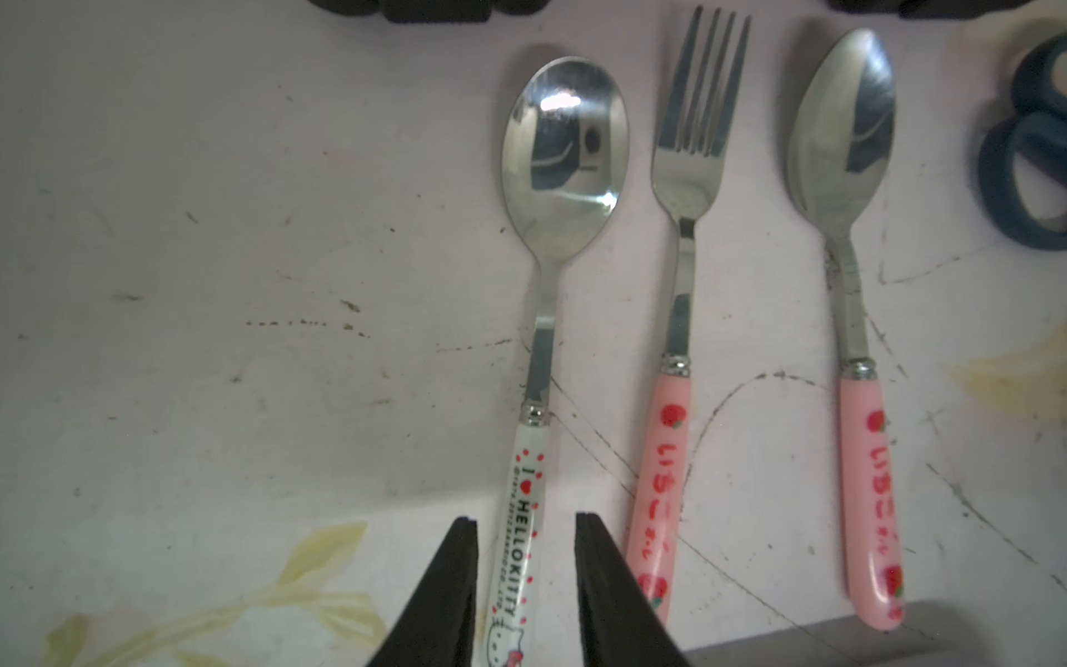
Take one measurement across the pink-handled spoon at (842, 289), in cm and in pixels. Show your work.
Real size ≈ 17.0 cm
Edges: (838, 39), (848, 594)
Apparent size = √((848 - 838)² + (594 - 39)²) = 555 px
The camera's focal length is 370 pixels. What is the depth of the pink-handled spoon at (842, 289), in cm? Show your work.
Depth = focal length × real size / apparent size = 370 × 17.0 / 555 = 11.3 cm
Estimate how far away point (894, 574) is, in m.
0.12
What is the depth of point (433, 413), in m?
0.12
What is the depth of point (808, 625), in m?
0.13
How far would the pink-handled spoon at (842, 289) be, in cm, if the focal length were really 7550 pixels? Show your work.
Depth = focal length × real size / apparent size = 7550 × 17.0 / 555 = 231.3 cm
